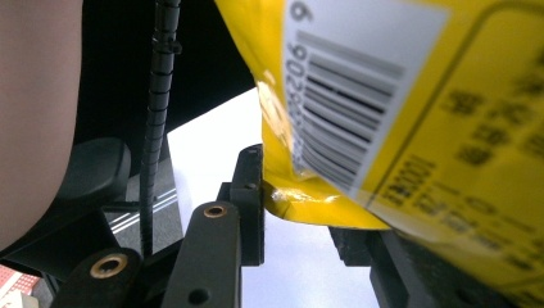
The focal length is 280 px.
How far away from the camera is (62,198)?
23.1cm

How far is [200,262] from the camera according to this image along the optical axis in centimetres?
5.7

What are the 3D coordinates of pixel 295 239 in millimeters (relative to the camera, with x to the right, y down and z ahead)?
(20, 69, 224)

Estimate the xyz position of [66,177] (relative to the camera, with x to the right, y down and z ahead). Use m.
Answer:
(-0.185, 0.022, 0.250)

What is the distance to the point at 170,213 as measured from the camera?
4.075ft

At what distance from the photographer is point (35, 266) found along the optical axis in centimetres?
26.7

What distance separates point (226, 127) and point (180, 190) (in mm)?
97

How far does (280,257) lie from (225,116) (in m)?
0.212

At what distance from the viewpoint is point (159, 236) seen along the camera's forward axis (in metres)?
1.177

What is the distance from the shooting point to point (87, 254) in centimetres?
29.3

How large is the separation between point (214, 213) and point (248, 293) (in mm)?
162

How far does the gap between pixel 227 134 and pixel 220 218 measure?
10.99 inches

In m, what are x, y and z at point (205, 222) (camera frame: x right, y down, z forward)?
(-0.016, 0.017, 0.069)

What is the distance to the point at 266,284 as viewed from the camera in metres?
0.208

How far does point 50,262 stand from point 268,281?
0.735 feet

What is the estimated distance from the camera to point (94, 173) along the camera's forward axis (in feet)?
0.813

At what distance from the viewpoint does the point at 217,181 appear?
0.297 meters
